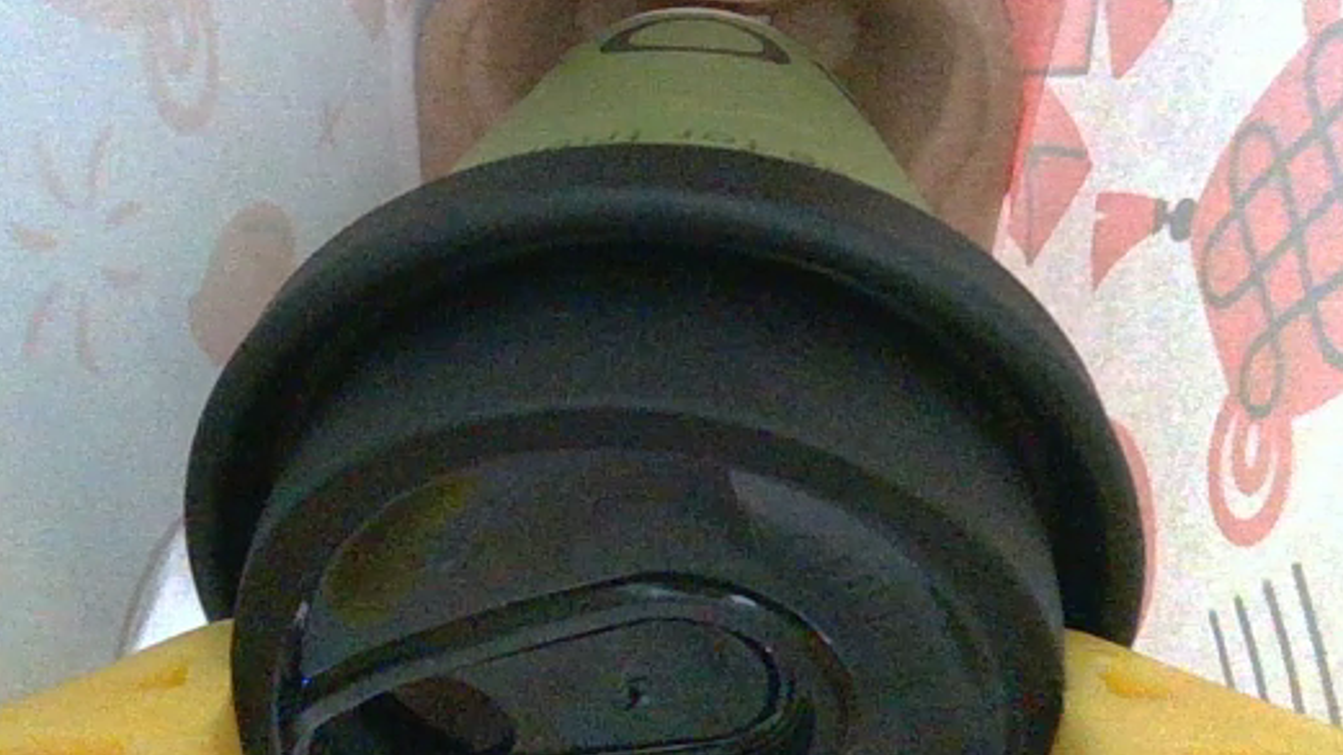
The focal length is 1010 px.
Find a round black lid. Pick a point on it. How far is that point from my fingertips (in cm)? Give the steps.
Where the fingertips would meet: pixel (645, 689), depth ≈ 9.3 cm
Round black lid: pixel (658, 508), depth ≈ 6.7 cm
Ahead = object depth − fingertip depth = 6.7 − 9.3 = -2.6 cm
Right of the fingertips ≈ 0.1 cm
Down from the fingertips ≈ -2.2 cm
Straight-line distance = √(ahead² + right² + down²) = √((-2.6)² + 0.1² + (-2.2)²) = 3.4 cm
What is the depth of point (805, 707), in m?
0.077
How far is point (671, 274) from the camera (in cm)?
7.1
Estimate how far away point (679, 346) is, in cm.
6.6
